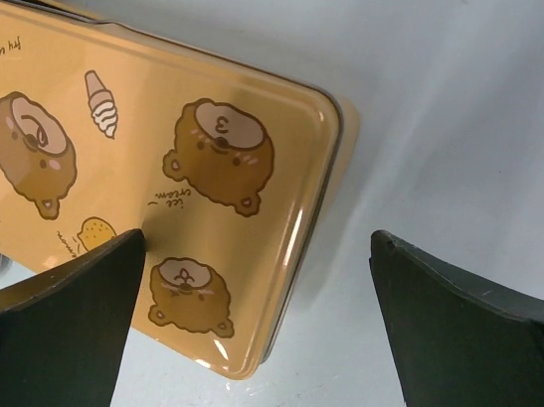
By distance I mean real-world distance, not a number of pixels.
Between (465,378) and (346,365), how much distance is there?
116mm

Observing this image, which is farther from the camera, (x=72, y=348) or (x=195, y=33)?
(x=195, y=33)

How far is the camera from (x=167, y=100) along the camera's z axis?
136 millimetres

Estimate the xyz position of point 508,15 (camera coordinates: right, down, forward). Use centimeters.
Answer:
(8.8, -7.0, 14.4)

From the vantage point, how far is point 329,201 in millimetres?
179

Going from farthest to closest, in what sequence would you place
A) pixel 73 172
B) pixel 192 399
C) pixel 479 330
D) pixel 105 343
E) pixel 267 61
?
pixel 192 399 > pixel 267 61 > pixel 73 172 > pixel 105 343 > pixel 479 330

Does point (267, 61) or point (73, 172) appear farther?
point (267, 61)

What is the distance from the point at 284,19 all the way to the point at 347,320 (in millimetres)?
144

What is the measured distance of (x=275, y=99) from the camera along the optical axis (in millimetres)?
122

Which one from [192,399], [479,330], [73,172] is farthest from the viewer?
[192,399]

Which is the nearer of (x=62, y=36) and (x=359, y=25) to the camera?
(x=62, y=36)

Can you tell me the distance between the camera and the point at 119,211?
15.4cm

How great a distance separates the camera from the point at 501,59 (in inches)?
5.80

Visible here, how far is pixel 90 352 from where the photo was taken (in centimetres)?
10.2

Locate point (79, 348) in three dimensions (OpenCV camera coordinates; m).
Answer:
(-0.048, 0.036, 0.096)

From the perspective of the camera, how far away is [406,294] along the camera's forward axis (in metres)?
0.115

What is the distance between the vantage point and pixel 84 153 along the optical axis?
0.155m

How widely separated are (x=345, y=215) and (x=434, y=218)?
0.121 feet

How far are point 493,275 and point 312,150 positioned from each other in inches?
3.79

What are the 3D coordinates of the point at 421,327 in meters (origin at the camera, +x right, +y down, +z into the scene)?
(0.040, 0.033, 0.106)

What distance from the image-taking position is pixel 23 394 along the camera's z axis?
74 millimetres

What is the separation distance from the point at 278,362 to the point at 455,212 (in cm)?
11.7
